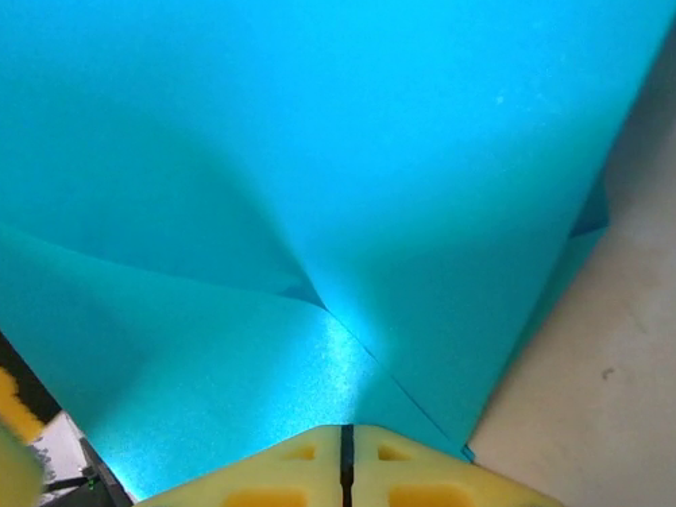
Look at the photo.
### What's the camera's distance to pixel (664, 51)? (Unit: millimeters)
42mm

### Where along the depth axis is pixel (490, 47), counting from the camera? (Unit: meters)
0.053m

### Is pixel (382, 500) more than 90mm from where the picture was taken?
no

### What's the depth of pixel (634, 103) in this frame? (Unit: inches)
1.8in

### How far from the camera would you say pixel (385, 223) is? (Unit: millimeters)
70mm

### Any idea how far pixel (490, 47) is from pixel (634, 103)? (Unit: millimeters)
15mm

